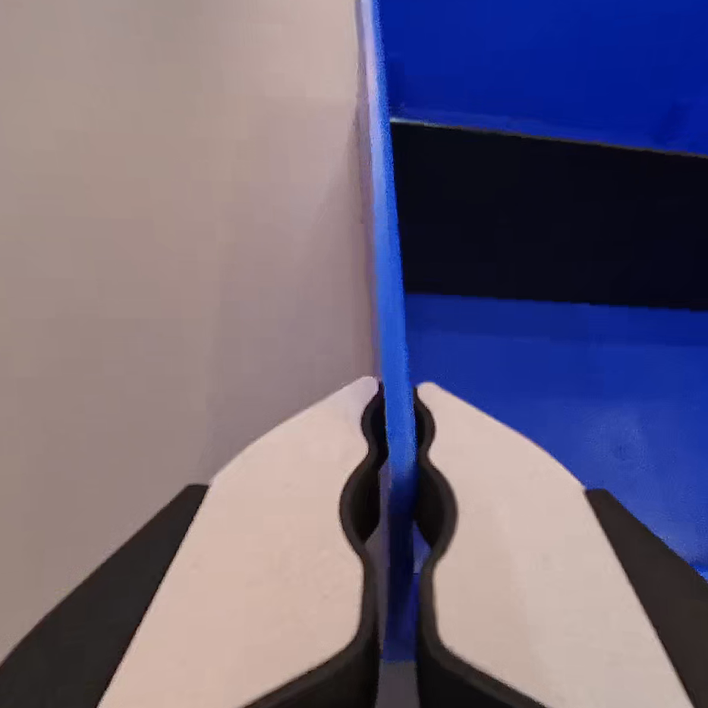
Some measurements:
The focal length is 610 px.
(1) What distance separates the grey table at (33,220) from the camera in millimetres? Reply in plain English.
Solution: Approximately 267 mm.
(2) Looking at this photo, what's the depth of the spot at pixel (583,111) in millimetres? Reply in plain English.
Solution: It's about 338 mm away.
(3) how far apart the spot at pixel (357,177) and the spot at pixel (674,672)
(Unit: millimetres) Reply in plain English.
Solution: Roughly 275 mm in a straight line.
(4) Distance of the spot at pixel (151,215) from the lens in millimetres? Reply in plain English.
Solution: It's roughly 276 mm from the lens.
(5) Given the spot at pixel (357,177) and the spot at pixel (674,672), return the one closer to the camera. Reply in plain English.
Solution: The nearer one is the spot at pixel (674,672).
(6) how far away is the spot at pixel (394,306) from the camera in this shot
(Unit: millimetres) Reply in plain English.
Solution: I'd say 130 mm.
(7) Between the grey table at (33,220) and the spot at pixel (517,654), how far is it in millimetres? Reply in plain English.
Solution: About 263 mm, straight-line.
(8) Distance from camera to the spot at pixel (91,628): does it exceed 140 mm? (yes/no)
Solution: no
